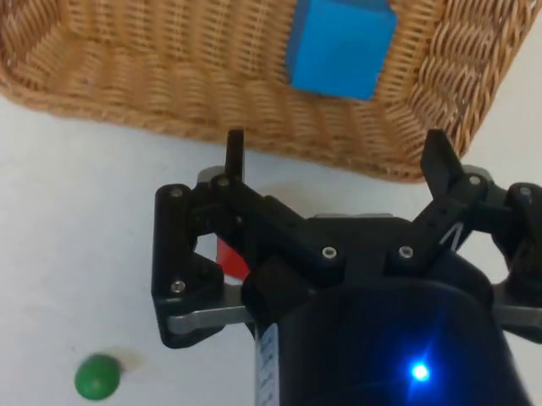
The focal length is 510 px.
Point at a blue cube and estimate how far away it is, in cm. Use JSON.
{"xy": [341, 37], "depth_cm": 28.3}
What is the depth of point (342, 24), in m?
0.28
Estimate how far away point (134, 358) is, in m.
0.54
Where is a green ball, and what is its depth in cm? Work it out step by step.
Location: (98, 374)
Edge pixels: (76, 374), (120, 380)
Apparent span = √((120 − 76)² + (380 − 374)²) = 44 px
Real span ≈ 4.2 cm
Depth = focal length × real span / apparent span = 510 × 4.2 / 44 = 48.7 cm
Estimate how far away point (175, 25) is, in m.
0.33
